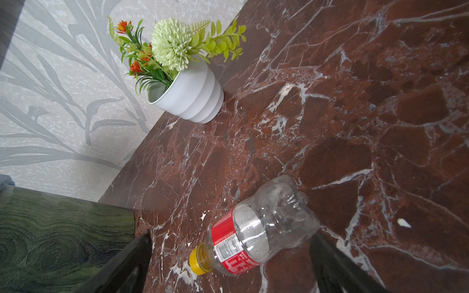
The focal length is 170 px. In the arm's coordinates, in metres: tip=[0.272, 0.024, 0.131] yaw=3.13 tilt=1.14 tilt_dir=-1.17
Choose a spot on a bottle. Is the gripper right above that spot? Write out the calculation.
Bottle: at (271, 222)
Going straight down, the gripper lands at: (284, 243)
Error right in the picture ≈ -0.005 m
Error up in the picture ≈ 0.016 m
Picture right, in the arm's axes = (cos(yaw), sin(yaw)) = (cos(3.13), sin(3.13)) = (-1.000, 0.012)
Picture up, in the arm's axes = (-sin(yaw), cos(yaw)) = (-0.012, -1.000)
Move = error right × picture right + error up × picture up = -0.005 × (-1.000, 0.012) + 0.016 × (-0.012, -1.000) = (0.005, -0.016) m
Goal = tip + move = (0.272, 0.024) + (0.005, -0.016) = (0.277, 0.008) m
Distance to move = √(0.005² + (-0.016)²) = 0.017 m
Lined up (within 0.02 m)? 0.017 < 0.02, so yes
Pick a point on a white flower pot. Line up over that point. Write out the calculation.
White flower pot: at (193, 98)
Going straight down, the gripper lands at: (284, 243)
Error right in the picture ≈ -0.118 m
Error up in the picture ≈ 0.216 m
Picture right, in the arm's axes = (cos(yaw), sin(yaw)) = (cos(3.13), sin(3.13)) = (-1.000, 0.012)
Picture up, in the arm's axes = (-sin(yaw), cos(yaw)) = (-0.012, -1.000)
Move = error right × picture right + error up × picture up = -0.118 × (-1.000, 0.012) + 0.216 × (-0.012, -1.000) = (0.115, -0.217) m
Goal = tip + move = (0.272, 0.024) + (0.115, -0.217) = (0.387, -0.193) m
Distance to move = √(0.115² + (-0.217)²) = 0.246 m
Lined up before moving (within 0.02 m)? 0.246 ≥ 0.02, so no
